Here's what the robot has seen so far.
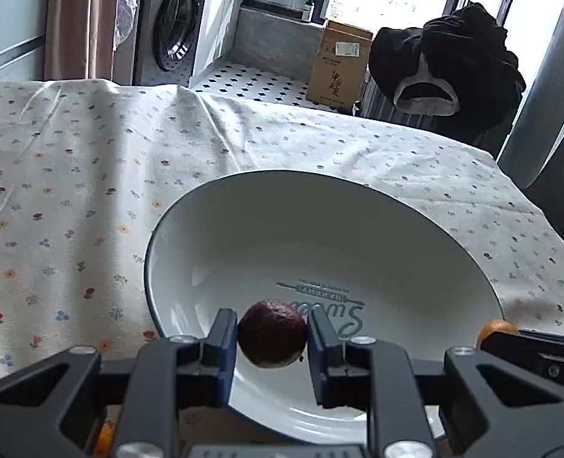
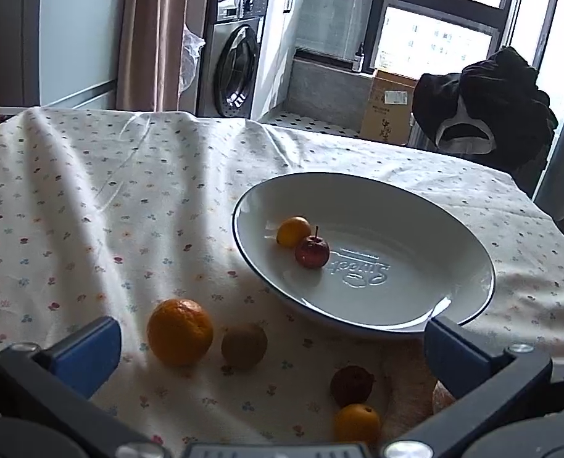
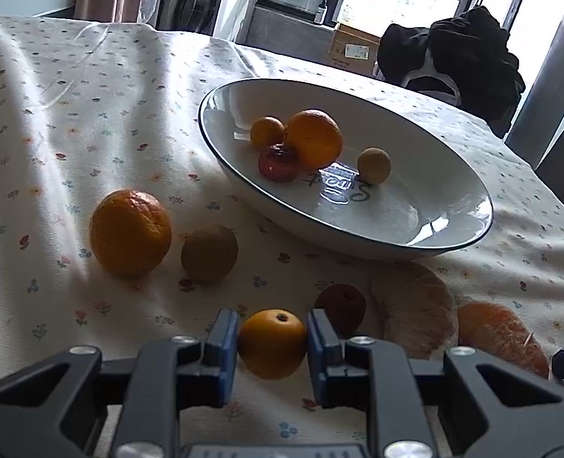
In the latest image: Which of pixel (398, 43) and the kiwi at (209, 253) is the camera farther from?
Checking pixel (398, 43) against the kiwi at (209, 253), the farther from the camera turns out to be pixel (398, 43).

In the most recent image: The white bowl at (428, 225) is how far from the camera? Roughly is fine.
The z-distance from the camera to the white bowl at (428, 225) is 30 centimeters.

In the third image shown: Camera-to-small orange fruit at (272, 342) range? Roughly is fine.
The distance between the camera and the small orange fruit at (272, 342) comes out to 13 centimeters.

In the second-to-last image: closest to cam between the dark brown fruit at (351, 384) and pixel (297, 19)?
Between the dark brown fruit at (351, 384) and pixel (297, 19), the one more in the foreground is the dark brown fruit at (351, 384).

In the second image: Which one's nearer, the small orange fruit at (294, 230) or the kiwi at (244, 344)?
Comparing the small orange fruit at (294, 230) with the kiwi at (244, 344), the nearer to the camera is the kiwi.

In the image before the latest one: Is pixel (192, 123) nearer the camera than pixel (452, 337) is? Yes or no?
No

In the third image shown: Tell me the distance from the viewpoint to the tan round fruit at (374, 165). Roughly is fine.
Along the camera's viewing axis, the tan round fruit at (374, 165) is 32 centimeters out.

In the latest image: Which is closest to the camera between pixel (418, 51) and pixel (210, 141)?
In the comparison between pixel (418, 51) and pixel (210, 141), the closer to the camera is pixel (210, 141).

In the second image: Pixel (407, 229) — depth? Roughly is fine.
In camera coordinates, pixel (407, 229) has a depth of 40 centimeters.

